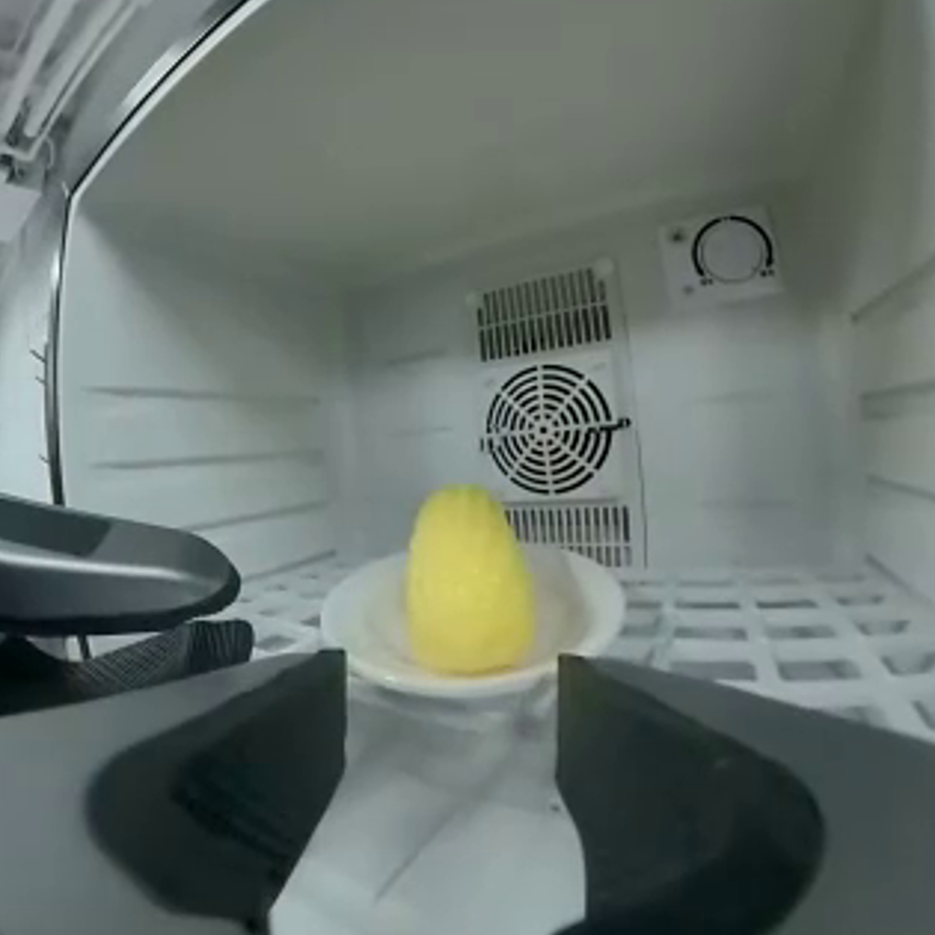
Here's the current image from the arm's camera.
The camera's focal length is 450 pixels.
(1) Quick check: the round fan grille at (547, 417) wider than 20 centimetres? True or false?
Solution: False
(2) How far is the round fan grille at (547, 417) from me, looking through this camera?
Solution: Approx. 27.3 centimetres
